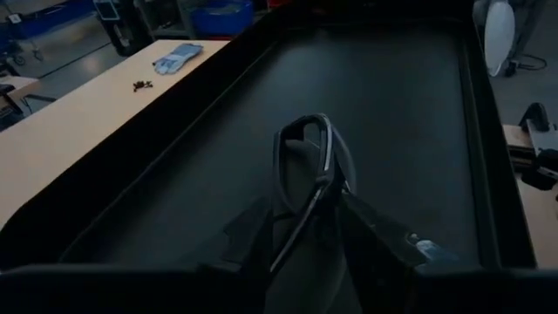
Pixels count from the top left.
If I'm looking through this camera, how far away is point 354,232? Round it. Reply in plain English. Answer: Judging by eye, point 354,232 is 9 centimetres from the camera.
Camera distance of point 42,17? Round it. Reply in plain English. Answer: Measured from the camera, point 42,17 is 298 centimetres away.
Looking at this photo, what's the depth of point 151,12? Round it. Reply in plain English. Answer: Judging by eye, point 151,12 is 284 centimetres from the camera.
